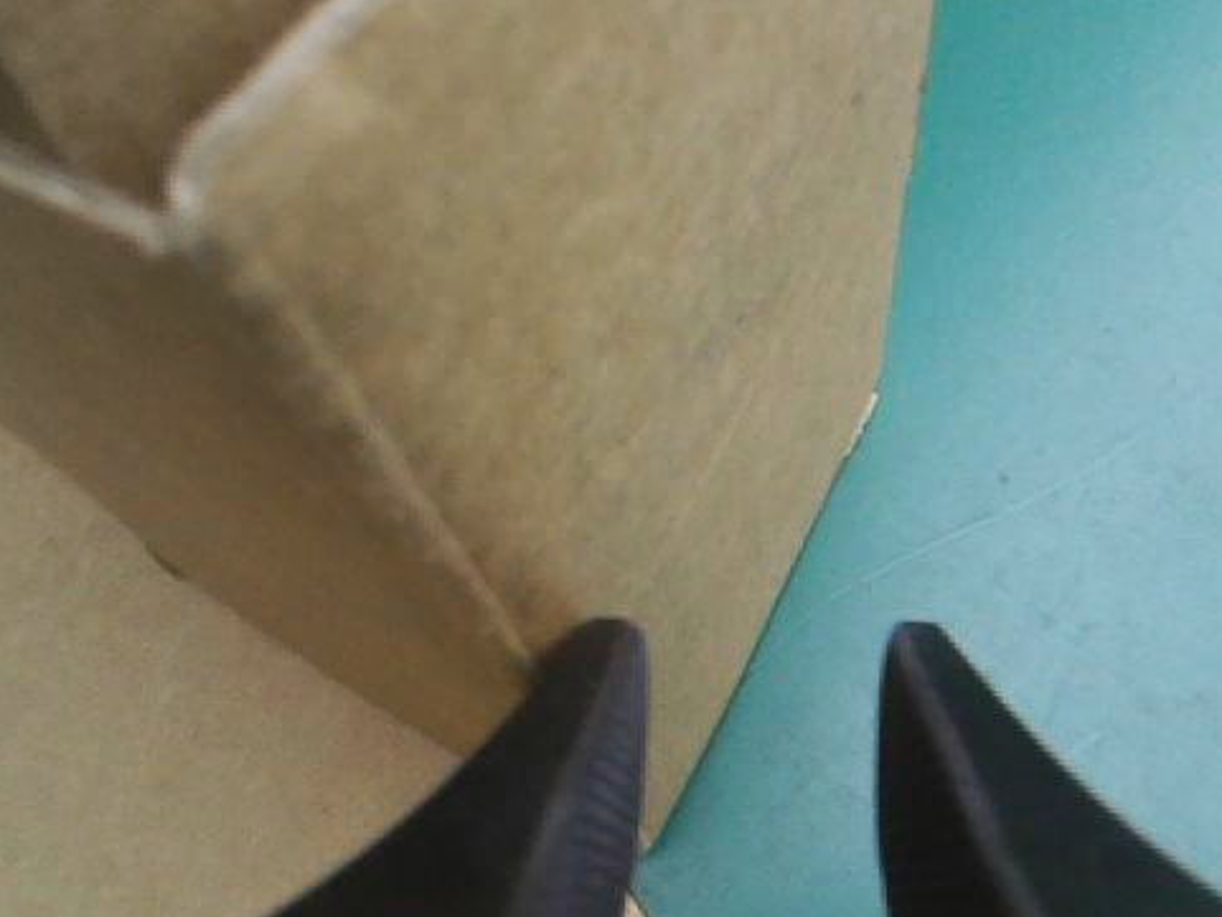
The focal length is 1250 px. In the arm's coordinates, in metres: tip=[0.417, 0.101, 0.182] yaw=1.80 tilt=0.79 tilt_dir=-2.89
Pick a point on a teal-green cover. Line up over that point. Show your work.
Teal-green cover: pixel (1210, 339)
Spot straight below the gripper: (758, 816)
Gap right in the image ~ 0.088 m
Gap up in the image ~ 0.091 m
Image right, in the arm's axes = (cos(yaw), sin(yaw)) = (cos(1.80), sin(1.80)) = (-0.227, 0.974)
Image up, in the arm's axes = (-sin(yaw), cos(yaw)) = (-0.974, -0.227)
Move = gap right * image right + gap up * image up = 0.088 * (-0.227, 0.974) + 0.091 * (-0.974, -0.227) = (-0.109, 0.065) m
Target = tip + move = (0.417, 0.101) + (-0.109, 0.065) = (0.308, 0.166) m
Distance to move = sqrt((-0.109)**2 + 0.065**2) = 0.127 m
Already lined up (within 0.02 m)? 0.127 >= 0.02, so no
